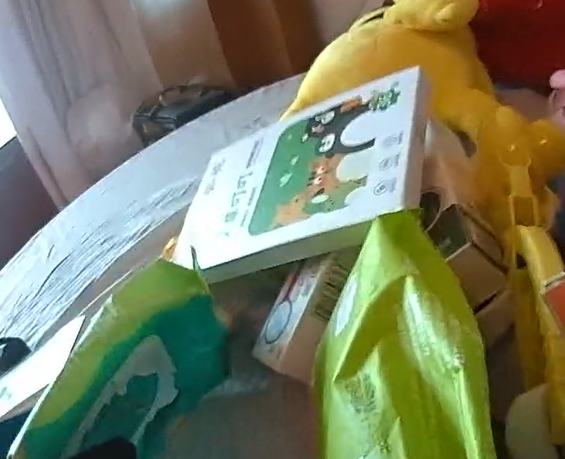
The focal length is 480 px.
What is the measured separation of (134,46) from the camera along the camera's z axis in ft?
4.676

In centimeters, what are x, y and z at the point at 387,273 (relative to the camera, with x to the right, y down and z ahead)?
(2.9, 1.2, 12.9)

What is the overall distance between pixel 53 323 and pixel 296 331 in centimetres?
26.9

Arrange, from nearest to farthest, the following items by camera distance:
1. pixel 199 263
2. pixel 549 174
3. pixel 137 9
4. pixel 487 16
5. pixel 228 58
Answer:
1. pixel 549 174
2. pixel 199 263
3. pixel 487 16
4. pixel 228 58
5. pixel 137 9

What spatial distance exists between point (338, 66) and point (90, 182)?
4.278 feet

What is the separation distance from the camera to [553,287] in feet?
0.293

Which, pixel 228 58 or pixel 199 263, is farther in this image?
pixel 228 58

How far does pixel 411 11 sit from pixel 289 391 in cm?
28.7

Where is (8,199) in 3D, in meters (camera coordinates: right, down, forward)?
(-0.954, -0.162, 1.467)

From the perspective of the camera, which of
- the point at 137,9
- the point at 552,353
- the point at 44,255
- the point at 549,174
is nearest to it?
the point at 552,353

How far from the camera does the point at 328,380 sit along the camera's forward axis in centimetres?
12.9

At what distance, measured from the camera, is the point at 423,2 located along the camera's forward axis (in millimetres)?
329

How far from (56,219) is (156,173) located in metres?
0.171

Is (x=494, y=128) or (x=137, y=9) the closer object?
(x=494, y=128)

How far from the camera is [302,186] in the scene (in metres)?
0.239

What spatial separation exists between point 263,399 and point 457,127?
0.727ft

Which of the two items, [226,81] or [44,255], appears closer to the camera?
[44,255]

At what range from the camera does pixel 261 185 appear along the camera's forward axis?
26.8cm

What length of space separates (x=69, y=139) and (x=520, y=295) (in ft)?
4.775

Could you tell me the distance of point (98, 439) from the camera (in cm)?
17.3

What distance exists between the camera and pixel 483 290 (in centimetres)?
20.1

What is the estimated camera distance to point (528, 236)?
15.5cm

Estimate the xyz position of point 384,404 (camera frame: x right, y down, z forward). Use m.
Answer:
(0.024, 0.041, 0.106)
